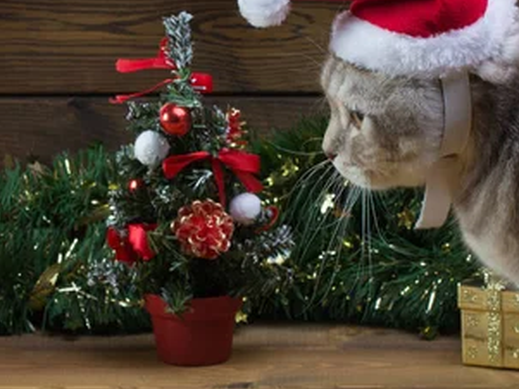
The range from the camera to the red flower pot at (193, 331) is 146 centimetres.
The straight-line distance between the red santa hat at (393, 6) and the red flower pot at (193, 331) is 32 centimetres.
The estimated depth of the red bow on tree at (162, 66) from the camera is 146 centimetres.
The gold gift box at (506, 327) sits 144 centimetres from the camera.
